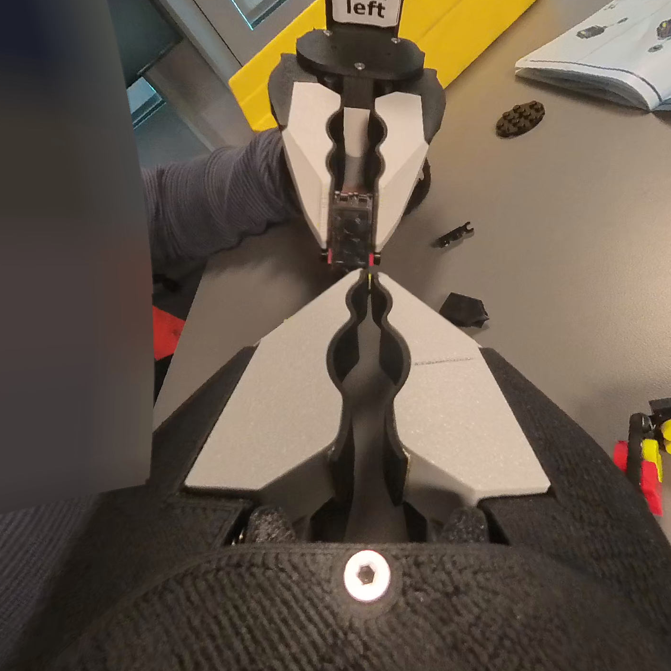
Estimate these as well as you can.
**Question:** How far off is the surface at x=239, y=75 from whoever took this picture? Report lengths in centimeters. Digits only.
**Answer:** 42.7

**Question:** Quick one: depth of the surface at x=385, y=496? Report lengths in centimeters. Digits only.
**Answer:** 16.0

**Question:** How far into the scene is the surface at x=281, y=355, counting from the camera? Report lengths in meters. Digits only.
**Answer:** 0.096

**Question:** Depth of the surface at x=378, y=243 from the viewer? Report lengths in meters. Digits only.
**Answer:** 0.153

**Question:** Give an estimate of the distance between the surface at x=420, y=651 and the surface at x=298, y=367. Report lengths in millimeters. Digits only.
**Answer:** 57

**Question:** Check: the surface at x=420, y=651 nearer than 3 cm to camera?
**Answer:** No

